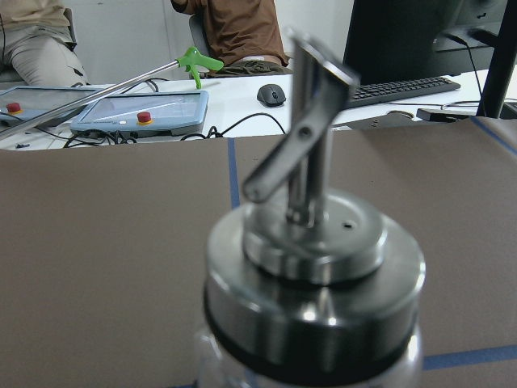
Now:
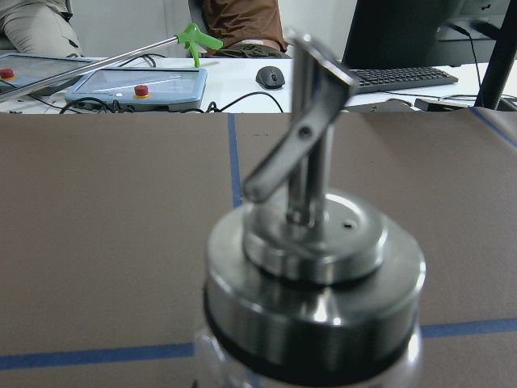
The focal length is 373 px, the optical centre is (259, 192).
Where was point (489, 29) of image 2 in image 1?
[486, 36]
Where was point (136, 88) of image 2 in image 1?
[138, 115]
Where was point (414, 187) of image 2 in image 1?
[415, 205]
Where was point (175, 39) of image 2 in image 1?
[176, 63]
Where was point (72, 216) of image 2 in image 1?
[75, 254]
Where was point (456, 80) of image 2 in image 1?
[459, 86]
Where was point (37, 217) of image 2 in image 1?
[41, 257]
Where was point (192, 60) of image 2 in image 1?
[194, 82]
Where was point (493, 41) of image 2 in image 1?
[492, 48]
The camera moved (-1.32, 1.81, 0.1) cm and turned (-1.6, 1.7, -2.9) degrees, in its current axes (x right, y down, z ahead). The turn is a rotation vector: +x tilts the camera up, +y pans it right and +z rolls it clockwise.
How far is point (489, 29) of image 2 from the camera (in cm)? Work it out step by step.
Match in image 1: (486, 36)
Lens distortion: small
Without the rotation = (486, 36) rotated by (1.6, -1.7, 2.9) degrees = (481, 38)
Parallax in y = 38 - 29 = 9 px, too small to triangulate
Depth ~ 71.0 cm
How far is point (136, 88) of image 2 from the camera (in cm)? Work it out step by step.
Match in image 1: (138, 115)
Lens distortion: small
Without the rotation = (138, 115) rotated by (1.6, -1.7, 2.9) degrees = (129, 97)
Parallax in y = 97 - 88 = 9 px, too small to triangulate
Depth ~ 80.2 cm
